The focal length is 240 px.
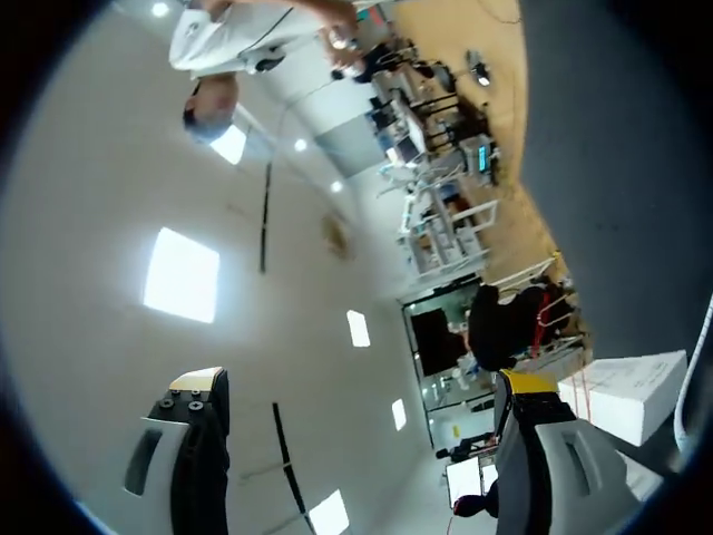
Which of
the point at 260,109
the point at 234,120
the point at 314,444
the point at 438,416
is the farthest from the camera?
the point at 438,416

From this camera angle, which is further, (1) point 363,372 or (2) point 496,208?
(1) point 363,372

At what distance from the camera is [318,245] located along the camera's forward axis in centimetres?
360.3

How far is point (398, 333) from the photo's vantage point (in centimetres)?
568.6

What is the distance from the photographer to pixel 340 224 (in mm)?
4753

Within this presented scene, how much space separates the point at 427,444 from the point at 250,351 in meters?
5.518

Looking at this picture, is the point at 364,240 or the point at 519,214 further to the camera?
the point at 364,240

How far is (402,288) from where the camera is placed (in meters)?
5.060

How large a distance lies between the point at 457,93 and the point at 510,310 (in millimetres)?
2467

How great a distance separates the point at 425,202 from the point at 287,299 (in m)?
4.080

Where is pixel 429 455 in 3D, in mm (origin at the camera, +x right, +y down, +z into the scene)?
(1649, 4497, 4320)

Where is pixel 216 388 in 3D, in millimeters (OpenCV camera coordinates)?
(-58, 46, 72)

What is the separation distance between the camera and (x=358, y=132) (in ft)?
16.308

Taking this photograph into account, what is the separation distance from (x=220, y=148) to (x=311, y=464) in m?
3.507

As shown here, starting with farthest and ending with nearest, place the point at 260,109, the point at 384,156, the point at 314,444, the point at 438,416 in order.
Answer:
the point at 384,156 → the point at 438,416 → the point at 260,109 → the point at 314,444

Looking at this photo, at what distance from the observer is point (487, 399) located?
4.559 metres

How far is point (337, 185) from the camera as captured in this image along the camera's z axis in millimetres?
5408

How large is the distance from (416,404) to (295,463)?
14.857 ft

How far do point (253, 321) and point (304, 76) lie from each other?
4456 mm

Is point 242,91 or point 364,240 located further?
point 364,240

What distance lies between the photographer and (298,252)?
9.922 ft

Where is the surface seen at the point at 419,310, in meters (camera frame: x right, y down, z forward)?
(1.523, 1.011, 6.112)

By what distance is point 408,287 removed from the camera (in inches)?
196.91
